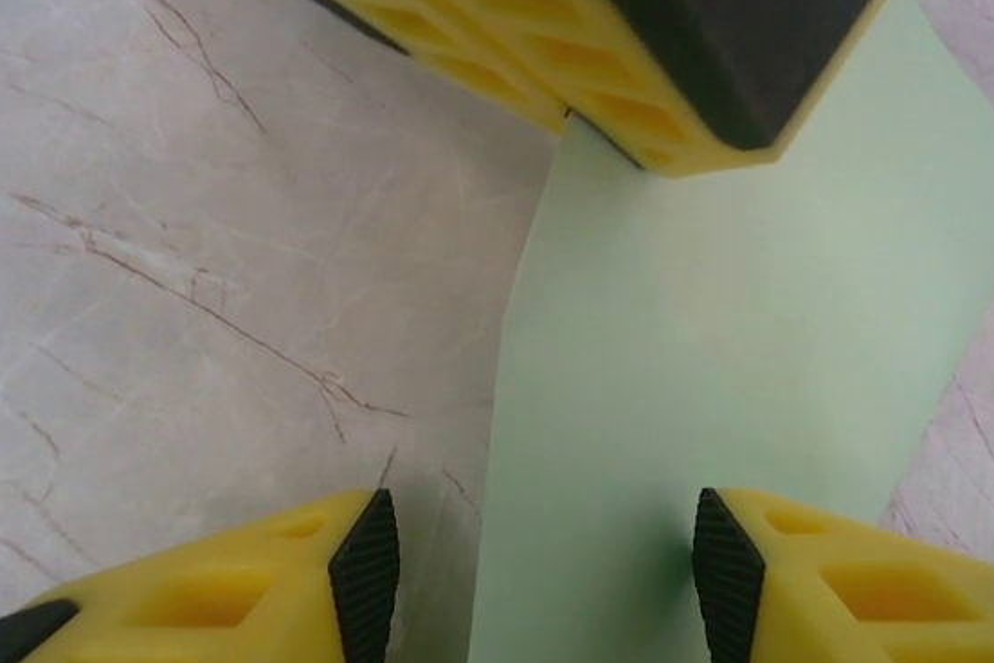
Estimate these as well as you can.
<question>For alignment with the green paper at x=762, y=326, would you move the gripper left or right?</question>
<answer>Right</answer>
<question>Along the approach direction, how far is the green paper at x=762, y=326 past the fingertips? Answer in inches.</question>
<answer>1.7 in</answer>
